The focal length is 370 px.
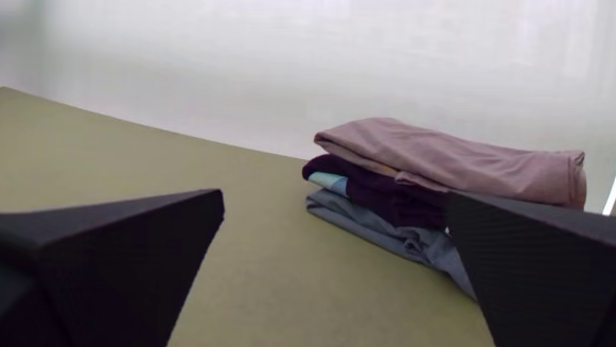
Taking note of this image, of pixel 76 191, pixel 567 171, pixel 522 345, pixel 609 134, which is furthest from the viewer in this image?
pixel 609 134

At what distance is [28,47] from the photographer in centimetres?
68.7

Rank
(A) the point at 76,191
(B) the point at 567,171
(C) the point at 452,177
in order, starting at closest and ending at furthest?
1. (B) the point at 567,171
2. (C) the point at 452,177
3. (A) the point at 76,191

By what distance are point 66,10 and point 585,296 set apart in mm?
919

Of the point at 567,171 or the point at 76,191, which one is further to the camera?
the point at 76,191

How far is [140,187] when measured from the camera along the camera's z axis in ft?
1.363

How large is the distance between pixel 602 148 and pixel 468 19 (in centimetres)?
38.3

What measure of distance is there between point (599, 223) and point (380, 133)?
382 mm

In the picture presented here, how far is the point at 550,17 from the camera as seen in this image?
0.482m

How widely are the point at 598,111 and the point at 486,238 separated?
67.2 cm

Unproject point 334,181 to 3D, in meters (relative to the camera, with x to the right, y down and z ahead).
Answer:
(0.031, 0.010, 0.425)

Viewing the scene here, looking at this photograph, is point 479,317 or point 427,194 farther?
point 427,194

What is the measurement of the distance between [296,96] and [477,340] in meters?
0.474

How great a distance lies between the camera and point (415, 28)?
535 mm

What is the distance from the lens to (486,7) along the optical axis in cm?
50.0

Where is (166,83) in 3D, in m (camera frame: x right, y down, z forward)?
(-0.271, -0.162, 0.641)

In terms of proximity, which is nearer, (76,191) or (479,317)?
(479,317)

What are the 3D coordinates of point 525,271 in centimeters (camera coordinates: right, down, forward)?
(4.5, 2.3, 6.6)

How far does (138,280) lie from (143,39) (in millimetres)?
678

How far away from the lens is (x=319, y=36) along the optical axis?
56.6cm

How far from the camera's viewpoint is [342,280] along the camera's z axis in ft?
1.032

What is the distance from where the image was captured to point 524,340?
0.066m

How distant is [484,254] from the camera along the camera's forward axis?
8.6cm
